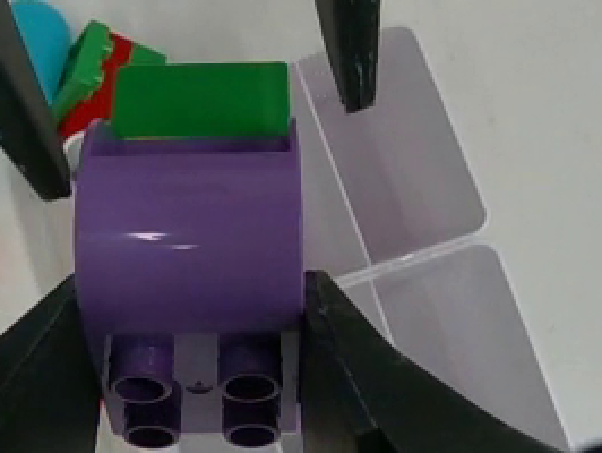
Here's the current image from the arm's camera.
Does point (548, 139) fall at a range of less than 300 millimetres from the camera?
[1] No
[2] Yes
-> [1] No
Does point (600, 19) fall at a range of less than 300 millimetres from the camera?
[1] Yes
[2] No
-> [2] No
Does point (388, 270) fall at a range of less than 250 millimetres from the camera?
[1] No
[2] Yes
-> [1] No
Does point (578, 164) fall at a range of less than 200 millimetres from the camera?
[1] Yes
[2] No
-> [2] No
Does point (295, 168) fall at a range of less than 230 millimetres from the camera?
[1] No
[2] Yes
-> [2] Yes
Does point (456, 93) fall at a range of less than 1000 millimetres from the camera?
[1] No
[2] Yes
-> [2] Yes
